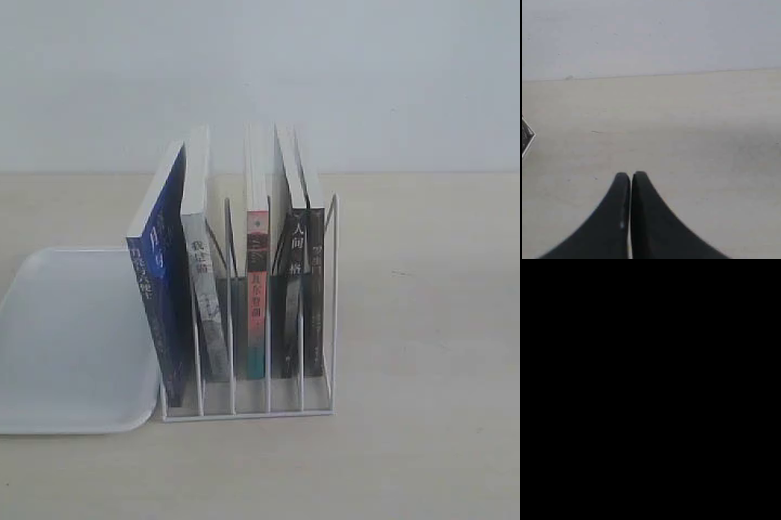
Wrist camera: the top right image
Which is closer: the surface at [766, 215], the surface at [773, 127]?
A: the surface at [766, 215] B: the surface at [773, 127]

A: the surface at [766, 215]

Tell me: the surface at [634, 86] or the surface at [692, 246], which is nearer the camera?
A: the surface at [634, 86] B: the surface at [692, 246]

B: the surface at [692, 246]

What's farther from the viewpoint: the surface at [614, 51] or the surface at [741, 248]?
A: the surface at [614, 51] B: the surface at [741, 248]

A: the surface at [614, 51]

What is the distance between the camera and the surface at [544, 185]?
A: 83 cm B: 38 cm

B: 38 cm

